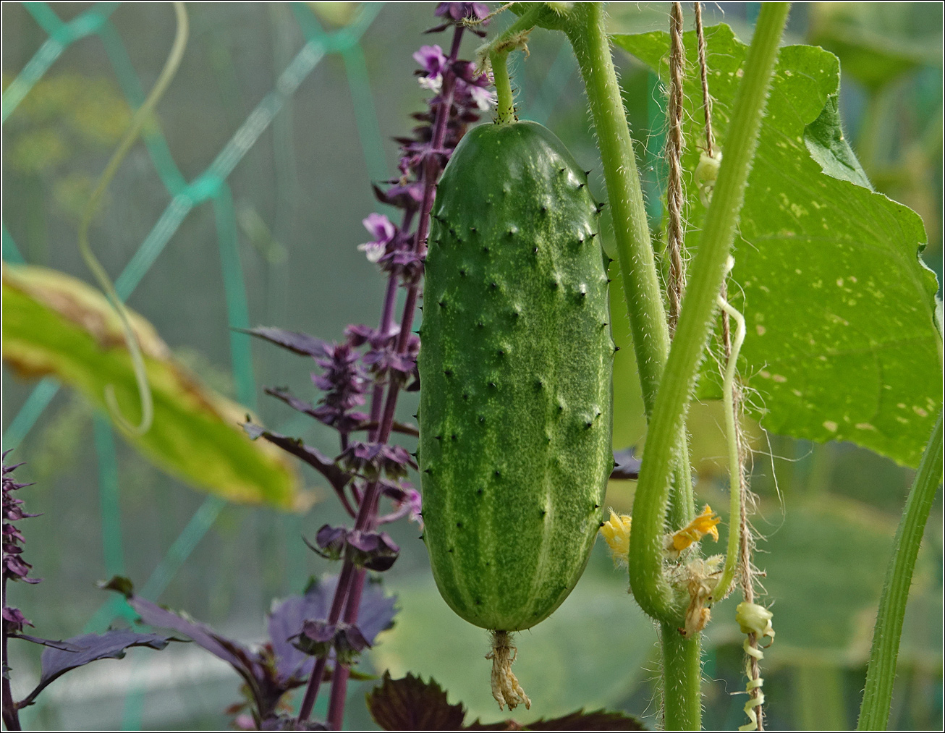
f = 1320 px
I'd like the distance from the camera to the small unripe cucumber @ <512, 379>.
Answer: Approximately 27.8 cm.
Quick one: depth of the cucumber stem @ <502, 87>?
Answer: That's 29.1 cm.
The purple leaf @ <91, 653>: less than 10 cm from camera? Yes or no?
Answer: No
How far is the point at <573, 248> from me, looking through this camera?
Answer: Around 28.3 cm.
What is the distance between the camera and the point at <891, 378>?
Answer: The camera is 40.0 cm from the point at <891, 378>.
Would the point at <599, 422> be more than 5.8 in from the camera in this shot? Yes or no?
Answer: Yes
